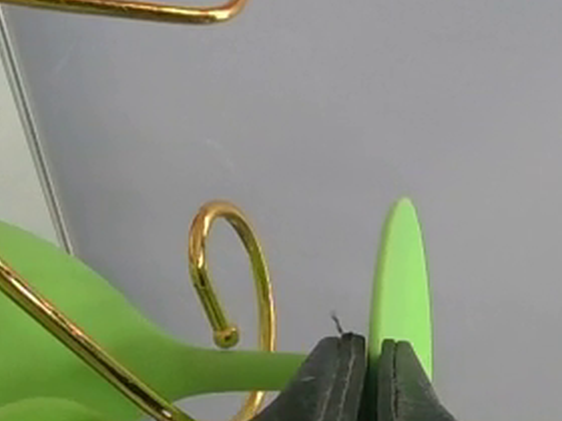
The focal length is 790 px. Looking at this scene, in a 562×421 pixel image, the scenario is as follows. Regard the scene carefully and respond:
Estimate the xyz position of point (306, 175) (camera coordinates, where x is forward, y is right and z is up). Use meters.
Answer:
(0.714, 0.024, 0.031)

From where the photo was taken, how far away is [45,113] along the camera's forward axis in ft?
2.447

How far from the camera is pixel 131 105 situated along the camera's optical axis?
2.382 ft

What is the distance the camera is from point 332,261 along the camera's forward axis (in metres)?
0.742

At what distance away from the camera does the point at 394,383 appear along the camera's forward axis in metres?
0.110

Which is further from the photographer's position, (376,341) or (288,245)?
(288,245)

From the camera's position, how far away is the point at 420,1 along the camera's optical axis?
0.637m

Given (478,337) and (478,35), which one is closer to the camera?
(478,35)

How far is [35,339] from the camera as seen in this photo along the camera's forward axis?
16.8 cm

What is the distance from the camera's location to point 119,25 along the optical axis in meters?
0.702

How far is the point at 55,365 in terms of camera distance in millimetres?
169

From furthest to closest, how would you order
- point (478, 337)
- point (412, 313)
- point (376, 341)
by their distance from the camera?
point (478, 337) → point (412, 313) → point (376, 341)

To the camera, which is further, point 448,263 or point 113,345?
point 448,263

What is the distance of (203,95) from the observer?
70.7 cm

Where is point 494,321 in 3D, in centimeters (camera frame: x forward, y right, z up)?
(72.9, 20.5, -10.6)

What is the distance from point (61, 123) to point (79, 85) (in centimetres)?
4.1

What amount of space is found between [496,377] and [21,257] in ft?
2.153

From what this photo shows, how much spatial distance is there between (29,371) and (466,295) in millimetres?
606

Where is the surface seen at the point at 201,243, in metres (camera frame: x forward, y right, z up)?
(0.176, -0.017, -0.007)

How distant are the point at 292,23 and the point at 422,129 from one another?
0.140 meters

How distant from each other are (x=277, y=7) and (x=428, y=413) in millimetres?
597

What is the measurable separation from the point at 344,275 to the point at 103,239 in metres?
0.234

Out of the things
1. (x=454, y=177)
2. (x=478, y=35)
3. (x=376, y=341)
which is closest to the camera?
(x=376, y=341)
